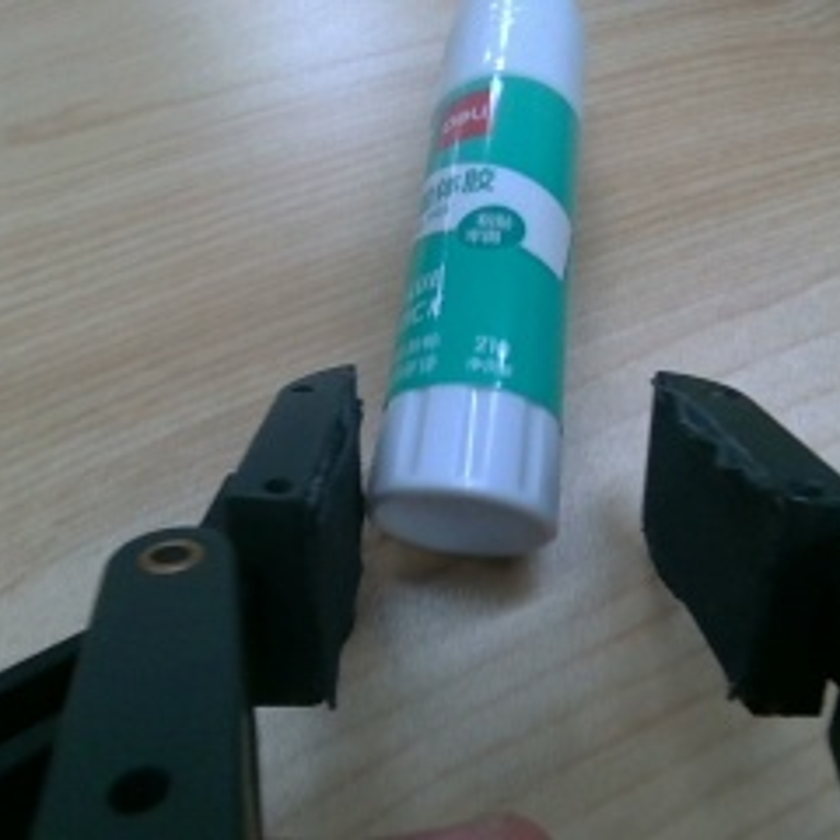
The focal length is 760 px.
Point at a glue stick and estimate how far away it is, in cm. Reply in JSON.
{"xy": [463, 481], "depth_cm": 8.9}
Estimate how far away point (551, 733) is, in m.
0.098
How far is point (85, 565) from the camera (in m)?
0.110
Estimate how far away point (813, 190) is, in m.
0.139
